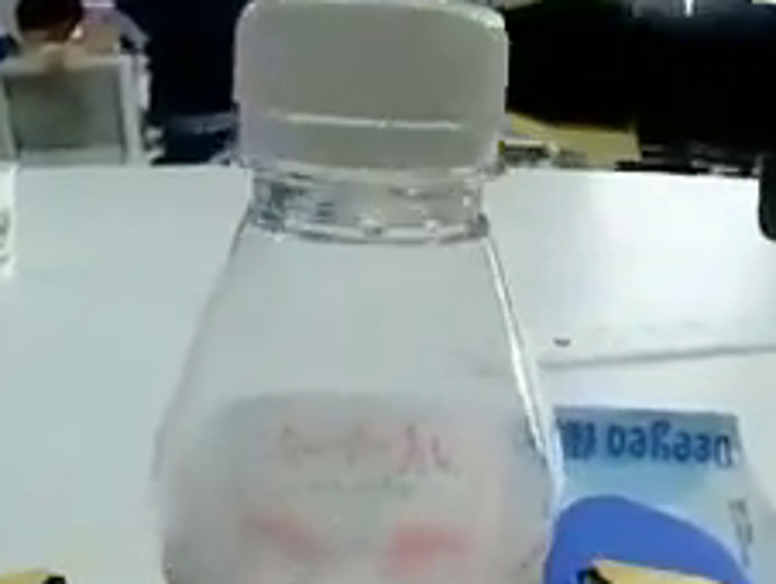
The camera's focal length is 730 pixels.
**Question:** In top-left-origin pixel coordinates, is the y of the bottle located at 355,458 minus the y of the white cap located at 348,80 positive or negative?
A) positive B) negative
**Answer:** A

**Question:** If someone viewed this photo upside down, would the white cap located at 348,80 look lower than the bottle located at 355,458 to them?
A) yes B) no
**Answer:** A

